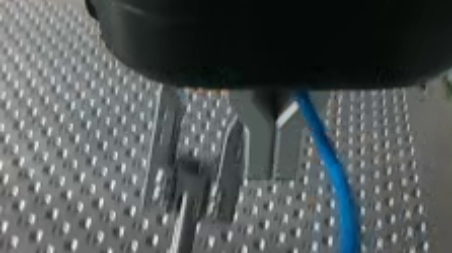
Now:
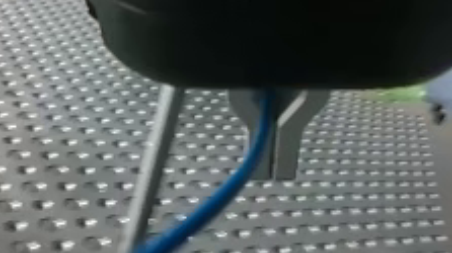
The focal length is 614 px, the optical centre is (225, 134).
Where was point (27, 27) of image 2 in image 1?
[19, 77]
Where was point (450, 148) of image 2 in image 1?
[433, 123]
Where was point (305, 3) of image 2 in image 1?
on the gripper
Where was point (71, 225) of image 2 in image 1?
out of view
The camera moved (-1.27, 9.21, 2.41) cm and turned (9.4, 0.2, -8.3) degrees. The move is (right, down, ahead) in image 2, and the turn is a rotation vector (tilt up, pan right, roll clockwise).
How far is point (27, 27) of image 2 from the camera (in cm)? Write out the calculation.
Match in image 1: (19, 77)
Lens distortion: small
With the camera's turn undone = (19, 77) rotated by (-9.4, -0.2, 8.3) degrees = (21, 148)
Shift in y = 148 − 27 = 121 px
Pixels from centre = 148 − 134 = 14 px
Depth = (focal length × move down − pixels from centre × move ahead) / shift = (614 × 9.21 − 14 × 2.41) / 121 = (5654.94 − 33.74) / 121 = 5621.2 / 121 = 46.5 cm
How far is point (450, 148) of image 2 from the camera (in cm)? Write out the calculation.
Match in image 1: (433, 123)
Lens distortion: small
With the camera's turn undone = (433, 123) rotated by (-9.4, -0.2, 8.3) degrees = (426, 255)
Shift in y = 255 − 148 = 107 px
Pixels from centre = 255 − 134 = 121 px
Depth = (focal length × move down − pixels from centre × move ahead) / shift = (614 × 9.21 − 121 × 2.41) / 107 = (5654.94 − 291.61) / 107 = 5363.33 / 107 = 50.1 cm
